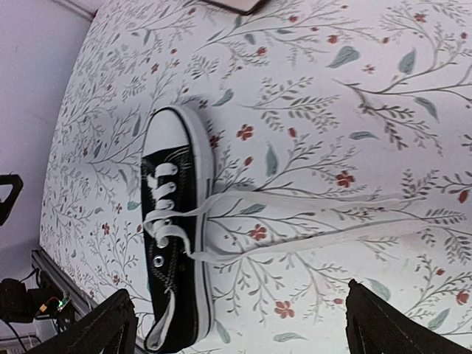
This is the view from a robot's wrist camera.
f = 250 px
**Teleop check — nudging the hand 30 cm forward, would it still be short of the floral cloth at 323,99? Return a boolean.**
False

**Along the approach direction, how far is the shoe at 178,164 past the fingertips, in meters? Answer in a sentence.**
Depth-wise, along the approach, the shoe at 178,164 lies in front of the fingers by 0.148 m.

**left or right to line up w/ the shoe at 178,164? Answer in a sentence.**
In this image, the shoe at 178,164 sits on the gripper's left.

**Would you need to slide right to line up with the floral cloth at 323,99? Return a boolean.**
True

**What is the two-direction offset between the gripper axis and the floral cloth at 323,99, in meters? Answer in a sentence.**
To line the gripper up with the floral cloth at 323,99 in its own frame, it should move 0.076 m to the right and 0.060 m up.

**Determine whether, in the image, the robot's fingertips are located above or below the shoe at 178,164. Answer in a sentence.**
The robot's fingertips appear below the shoe at 178,164 in the image.

